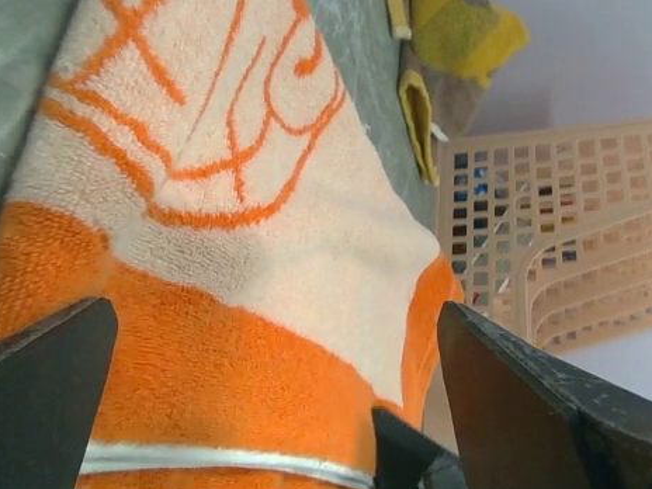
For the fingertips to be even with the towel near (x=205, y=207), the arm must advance 5 centimeters.
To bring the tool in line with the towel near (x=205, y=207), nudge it left.
